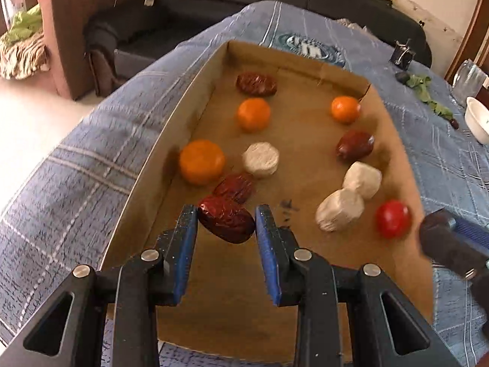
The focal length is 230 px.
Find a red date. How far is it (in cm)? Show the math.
Pixel: (222, 217)
Edge pixels: (200, 201), (251, 235)
Apparent size = sqrt((251 - 200)^2 + (235 - 201)^2) = 61 px
True size: about 3.2 cm
Distance = focal length * true size / apparent size = 230 * 3.2 / 61 = 12.1 cm
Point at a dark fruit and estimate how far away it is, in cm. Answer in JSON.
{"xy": [356, 143], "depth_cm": 19.0}
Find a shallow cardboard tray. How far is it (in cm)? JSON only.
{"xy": [226, 314], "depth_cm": 11.1}
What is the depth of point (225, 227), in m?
0.114
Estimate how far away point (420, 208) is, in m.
0.135
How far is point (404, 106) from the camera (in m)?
0.309
